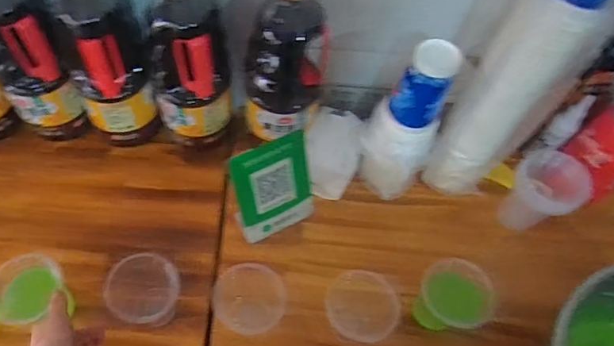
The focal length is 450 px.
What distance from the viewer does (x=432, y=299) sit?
1.840 ft

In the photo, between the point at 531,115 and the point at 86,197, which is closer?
the point at 531,115

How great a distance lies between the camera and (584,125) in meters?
0.698

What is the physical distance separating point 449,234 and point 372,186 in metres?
0.168

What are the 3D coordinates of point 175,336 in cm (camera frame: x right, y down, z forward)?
(-17.6, 21.7, 56.9)

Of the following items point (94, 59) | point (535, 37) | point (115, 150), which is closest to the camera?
point (535, 37)

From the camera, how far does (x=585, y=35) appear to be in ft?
1.610

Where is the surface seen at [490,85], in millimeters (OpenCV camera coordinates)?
(210, -99, 569)

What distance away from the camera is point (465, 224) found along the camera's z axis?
0.789 m

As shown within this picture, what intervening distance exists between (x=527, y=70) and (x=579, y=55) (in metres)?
0.048

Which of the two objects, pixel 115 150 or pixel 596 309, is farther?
pixel 115 150

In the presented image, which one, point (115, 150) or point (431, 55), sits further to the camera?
point (115, 150)

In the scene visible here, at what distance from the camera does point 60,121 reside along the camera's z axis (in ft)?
2.193

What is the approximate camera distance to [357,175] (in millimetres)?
738

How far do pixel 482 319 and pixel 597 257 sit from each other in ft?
0.998

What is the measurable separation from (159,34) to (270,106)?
0.572ft

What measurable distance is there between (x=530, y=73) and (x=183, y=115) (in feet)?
1.438

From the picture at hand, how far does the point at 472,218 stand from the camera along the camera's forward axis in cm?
78.6

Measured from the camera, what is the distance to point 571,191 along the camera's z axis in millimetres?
638

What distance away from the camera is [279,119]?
2.154ft

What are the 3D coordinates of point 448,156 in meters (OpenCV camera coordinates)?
(0.197, -0.020, 0.676)

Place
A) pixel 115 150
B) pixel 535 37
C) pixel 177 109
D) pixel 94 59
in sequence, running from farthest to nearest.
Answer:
pixel 115 150
pixel 177 109
pixel 94 59
pixel 535 37

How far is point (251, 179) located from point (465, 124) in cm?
29.0
